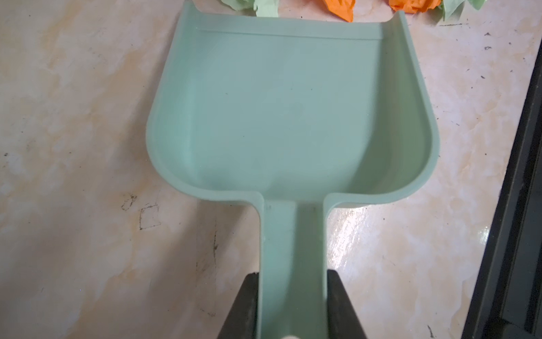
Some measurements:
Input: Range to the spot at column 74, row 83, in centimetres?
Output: Depth: 15.8cm.
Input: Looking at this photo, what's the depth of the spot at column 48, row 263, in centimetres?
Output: The camera is 14.5cm from the spot at column 48, row 263.
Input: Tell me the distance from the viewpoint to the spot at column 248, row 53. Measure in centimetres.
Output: Approximately 14.9cm.
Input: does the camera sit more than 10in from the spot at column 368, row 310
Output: no
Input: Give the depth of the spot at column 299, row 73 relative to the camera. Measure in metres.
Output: The camera is 0.144m from the spot at column 299, row 73.
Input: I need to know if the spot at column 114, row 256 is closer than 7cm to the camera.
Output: no
